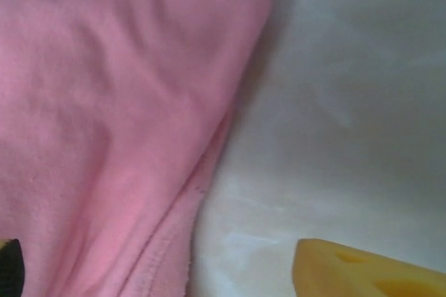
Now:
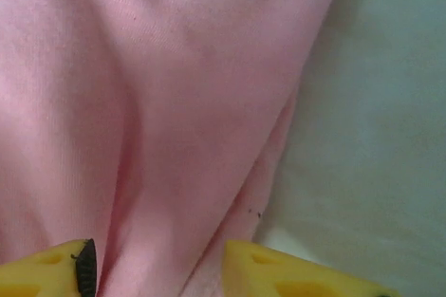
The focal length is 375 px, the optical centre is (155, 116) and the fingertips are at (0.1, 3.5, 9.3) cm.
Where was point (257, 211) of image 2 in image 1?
[201, 190]
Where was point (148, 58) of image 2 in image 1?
[131, 84]
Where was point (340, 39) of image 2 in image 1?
[259, 83]
